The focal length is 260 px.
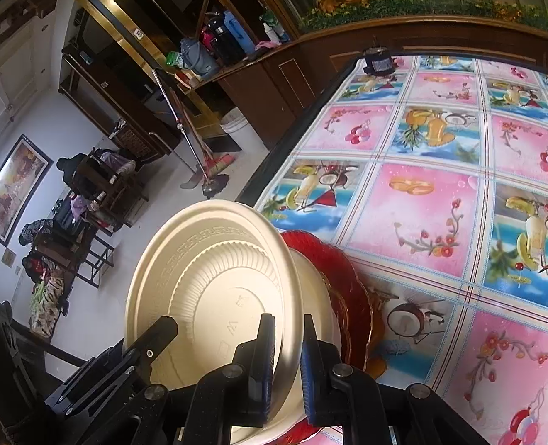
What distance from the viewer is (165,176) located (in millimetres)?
2900

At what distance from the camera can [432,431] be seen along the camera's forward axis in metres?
0.041

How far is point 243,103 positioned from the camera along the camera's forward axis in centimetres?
159.5

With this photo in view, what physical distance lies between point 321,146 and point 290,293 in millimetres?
323

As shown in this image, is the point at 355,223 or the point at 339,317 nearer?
the point at 339,317

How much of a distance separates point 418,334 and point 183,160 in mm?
2954

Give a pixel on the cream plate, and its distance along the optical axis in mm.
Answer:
(210, 285), 184 mm

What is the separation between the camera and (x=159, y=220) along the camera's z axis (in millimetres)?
2305

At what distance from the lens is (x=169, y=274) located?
7.06 inches

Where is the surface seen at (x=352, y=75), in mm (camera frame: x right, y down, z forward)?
(174, -345, 499)

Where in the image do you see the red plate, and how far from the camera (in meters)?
(345, 268), 0.194 meters

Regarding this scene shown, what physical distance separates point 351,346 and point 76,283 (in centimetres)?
423.2

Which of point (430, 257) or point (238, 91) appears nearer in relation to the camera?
point (430, 257)

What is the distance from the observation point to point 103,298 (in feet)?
6.978

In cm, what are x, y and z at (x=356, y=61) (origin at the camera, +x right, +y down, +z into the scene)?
(20.0, -41.7, 53.3)

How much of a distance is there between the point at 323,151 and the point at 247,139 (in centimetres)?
167.9

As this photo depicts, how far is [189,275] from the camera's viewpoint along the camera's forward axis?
0.606 feet

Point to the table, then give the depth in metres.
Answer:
(443,219), 0.216 metres

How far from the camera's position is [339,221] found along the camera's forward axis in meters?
0.282

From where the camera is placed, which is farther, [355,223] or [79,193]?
[79,193]
